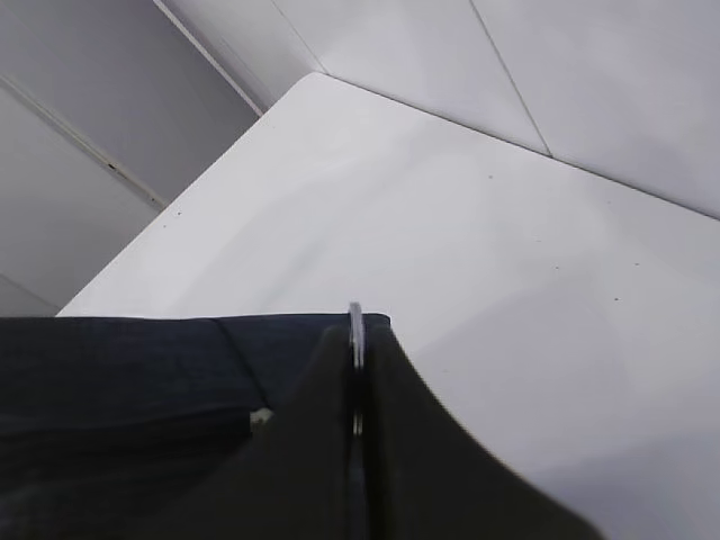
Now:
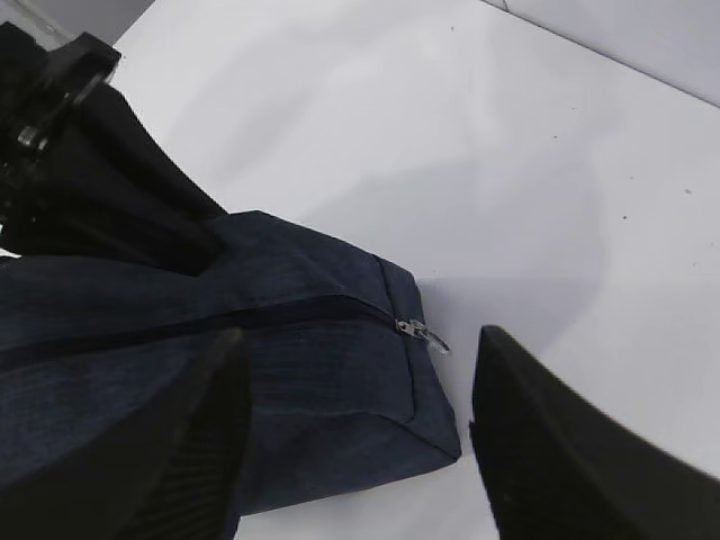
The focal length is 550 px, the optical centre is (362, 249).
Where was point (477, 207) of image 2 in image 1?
[510, 375]
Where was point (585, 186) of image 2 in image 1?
[647, 352]
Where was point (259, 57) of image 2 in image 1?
[290, 209]
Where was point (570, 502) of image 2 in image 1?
on the gripper
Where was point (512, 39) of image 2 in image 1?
[546, 180]
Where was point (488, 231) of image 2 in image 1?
[524, 408]
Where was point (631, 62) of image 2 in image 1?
[691, 199]
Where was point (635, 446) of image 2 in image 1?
on the gripper
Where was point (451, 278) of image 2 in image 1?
hidden
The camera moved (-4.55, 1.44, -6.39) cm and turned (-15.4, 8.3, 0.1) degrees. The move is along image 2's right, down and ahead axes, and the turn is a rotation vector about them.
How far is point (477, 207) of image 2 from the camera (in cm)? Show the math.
Match in image 1: (510, 375)
Lens distortion: small
Corrected for the turn = (510, 375) rotated by (15.4, -8.3, -0.1) degrees = (424, 223)
Disparity in x = 424 - 477 = -53 px
Pixels from centre = 424 - 362 = 62 px
Depth = (focal length * move right - pixels from centre * move ahead) / disparity = (550 * (-4.55) - 62 * (-6.39)) / (-53) = (-2502.5 - (-396.18)) / (-53) = -2106.32 / (-53) = 39.7 cm
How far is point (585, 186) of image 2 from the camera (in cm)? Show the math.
Match in image 1: (647, 352)
Lens distortion: small
Corrected for the turn = (647, 352) rotated by (15.4, -8.3, -0.1) degrees = (549, 201)
Disparity in x = 549 - 585 = -36 px
Pixels from centre = 549 - 362 = 187 px
Depth = (focal length * move right - pixels from centre * move ahead) / disparity = (550 * (-4.55) - 187 * (-6.39)) / (-36) = (-2502.5 - (-1194.93)) / (-36) = -1307.57 / (-36) = 36.3 cm
